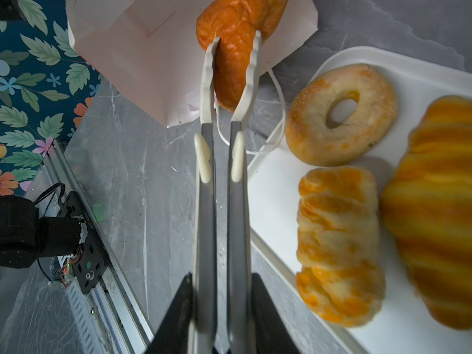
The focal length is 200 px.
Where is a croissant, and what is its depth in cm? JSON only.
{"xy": [442, 214], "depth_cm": 12.3}
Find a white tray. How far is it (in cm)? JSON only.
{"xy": [273, 208], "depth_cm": 22.1}
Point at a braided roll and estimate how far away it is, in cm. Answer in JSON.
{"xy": [337, 239], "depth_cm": 14.7}
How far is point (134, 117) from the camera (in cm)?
39.7
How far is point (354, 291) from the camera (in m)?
0.137
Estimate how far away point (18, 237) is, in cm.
27.3
